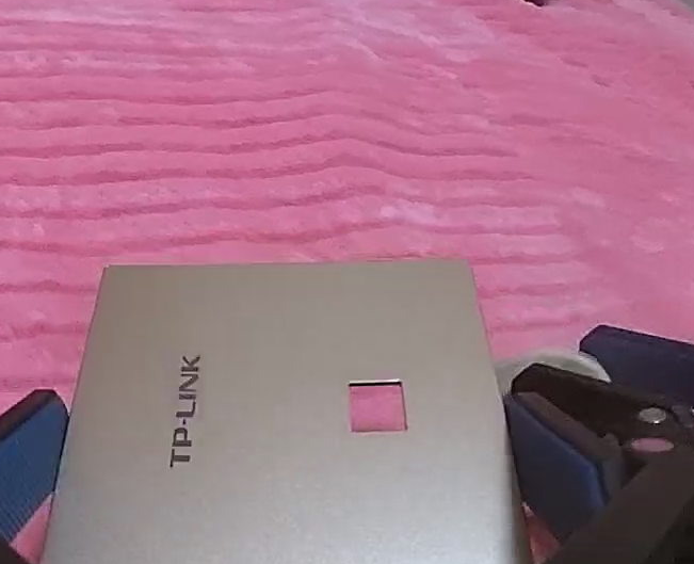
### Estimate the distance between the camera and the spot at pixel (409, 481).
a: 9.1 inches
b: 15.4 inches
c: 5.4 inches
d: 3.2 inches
c

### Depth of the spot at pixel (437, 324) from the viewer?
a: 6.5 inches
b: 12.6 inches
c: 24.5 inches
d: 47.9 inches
a

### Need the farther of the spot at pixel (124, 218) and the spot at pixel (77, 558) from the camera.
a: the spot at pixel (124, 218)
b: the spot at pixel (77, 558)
a

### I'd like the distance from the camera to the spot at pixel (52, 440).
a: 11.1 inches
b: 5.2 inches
b

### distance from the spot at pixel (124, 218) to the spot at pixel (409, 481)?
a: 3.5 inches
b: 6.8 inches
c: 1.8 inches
b

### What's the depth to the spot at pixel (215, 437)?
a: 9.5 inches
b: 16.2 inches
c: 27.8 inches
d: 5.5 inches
d

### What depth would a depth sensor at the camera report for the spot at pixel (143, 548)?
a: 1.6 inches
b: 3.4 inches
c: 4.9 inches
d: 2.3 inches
c

